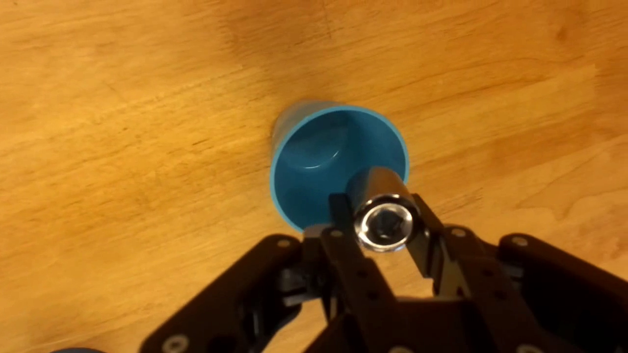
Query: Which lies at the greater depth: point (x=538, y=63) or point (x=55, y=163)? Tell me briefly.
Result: Checking point (x=538, y=63) against point (x=55, y=163), the farther from the camera turns out to be point (x=538, y=63).
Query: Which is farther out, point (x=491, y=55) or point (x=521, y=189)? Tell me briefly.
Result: Comparing point (x=521, y=189) and point (x=491, y=55), the more distant object is point (x=521, y=189).
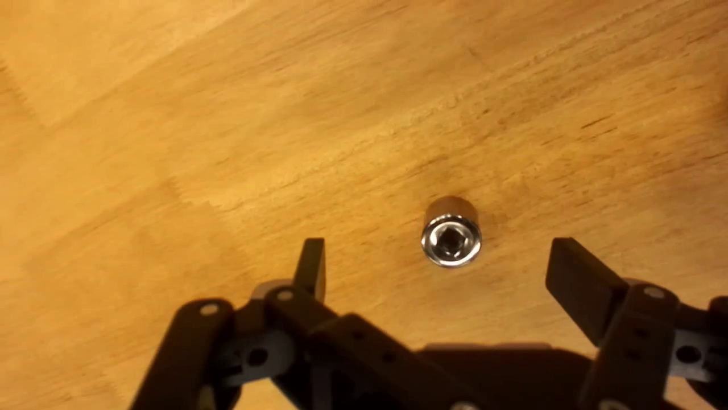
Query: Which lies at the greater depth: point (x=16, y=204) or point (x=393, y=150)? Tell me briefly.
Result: Checking point (x=16, y=204) against point (x=393, y=150), the farther from the camera turns out to be point (x=16, y=204).
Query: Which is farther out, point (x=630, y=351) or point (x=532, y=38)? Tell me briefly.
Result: Comparing point (x=532, y=38) and point (x=630, y=351), the more distant object is point (x=532, y=38).
